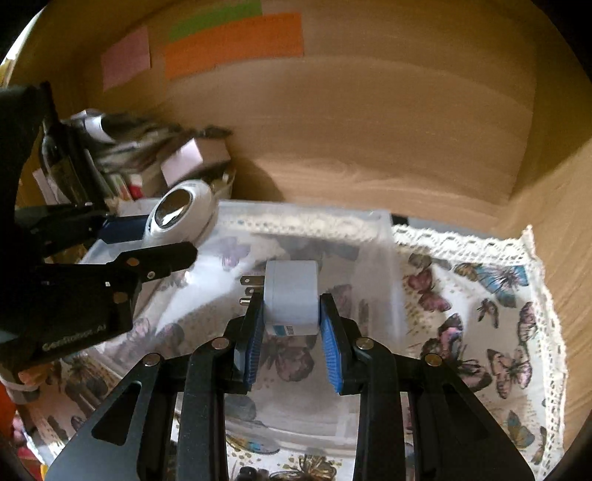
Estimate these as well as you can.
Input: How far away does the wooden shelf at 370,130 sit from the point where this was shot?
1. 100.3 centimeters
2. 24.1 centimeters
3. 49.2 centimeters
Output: 2
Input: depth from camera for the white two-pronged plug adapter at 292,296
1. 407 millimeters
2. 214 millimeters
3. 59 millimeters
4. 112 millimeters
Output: 4
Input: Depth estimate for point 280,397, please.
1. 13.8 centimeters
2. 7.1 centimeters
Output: 1
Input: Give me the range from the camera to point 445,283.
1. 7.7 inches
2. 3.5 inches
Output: 1
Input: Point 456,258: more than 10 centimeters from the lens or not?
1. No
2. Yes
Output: 2
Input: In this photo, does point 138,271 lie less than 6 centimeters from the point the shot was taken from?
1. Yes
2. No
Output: 2
